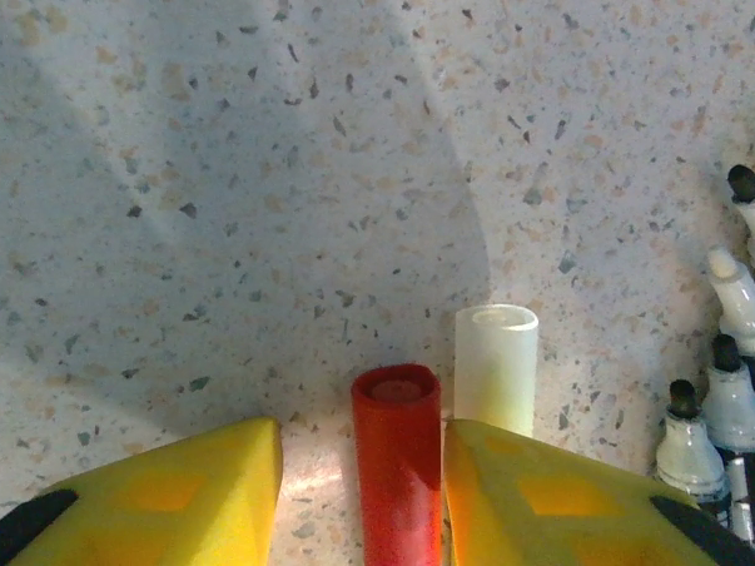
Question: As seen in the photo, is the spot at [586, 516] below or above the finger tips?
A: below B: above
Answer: A

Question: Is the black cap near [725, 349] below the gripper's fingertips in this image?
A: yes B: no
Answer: B

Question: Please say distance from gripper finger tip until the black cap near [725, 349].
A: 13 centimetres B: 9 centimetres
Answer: B

